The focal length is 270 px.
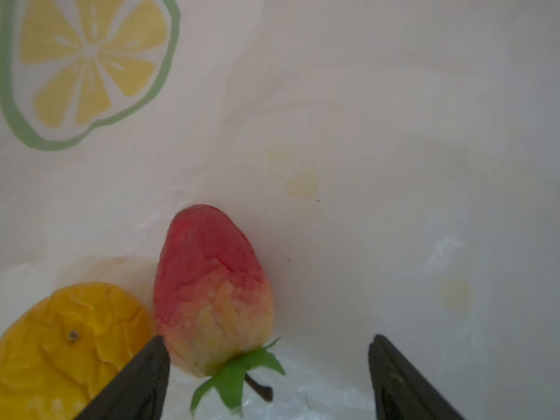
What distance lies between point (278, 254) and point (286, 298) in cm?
2.2

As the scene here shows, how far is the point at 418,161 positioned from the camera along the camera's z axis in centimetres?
14.3

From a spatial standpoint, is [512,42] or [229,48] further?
[229,48]

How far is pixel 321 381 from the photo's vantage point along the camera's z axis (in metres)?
0.13

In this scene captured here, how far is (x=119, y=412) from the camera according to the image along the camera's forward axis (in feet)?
0.22

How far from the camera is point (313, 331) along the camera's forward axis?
0.450ft

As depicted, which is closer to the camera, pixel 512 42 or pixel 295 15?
pixel 512 42

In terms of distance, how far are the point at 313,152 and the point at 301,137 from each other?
1.2 cm

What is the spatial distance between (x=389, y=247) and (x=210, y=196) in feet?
0.35

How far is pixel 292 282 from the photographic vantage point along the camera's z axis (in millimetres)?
145

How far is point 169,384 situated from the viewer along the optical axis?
0.15m

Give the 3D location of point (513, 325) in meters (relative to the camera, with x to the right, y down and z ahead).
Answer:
(0.096, 0.044, 0.119)

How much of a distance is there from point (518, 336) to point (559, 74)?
11.9cm

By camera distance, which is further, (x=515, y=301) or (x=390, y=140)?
(x=390, y=140)

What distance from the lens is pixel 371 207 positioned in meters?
0.14

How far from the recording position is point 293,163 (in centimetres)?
16.0

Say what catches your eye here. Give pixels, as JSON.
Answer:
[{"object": "red-and-yellow toy strawberry", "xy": [213, 288]}, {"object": "orange-yellow round toy fruit", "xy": [60, 359]}]

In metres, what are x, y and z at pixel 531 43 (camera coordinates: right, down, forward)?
(0.130, -0.081, 0.143)
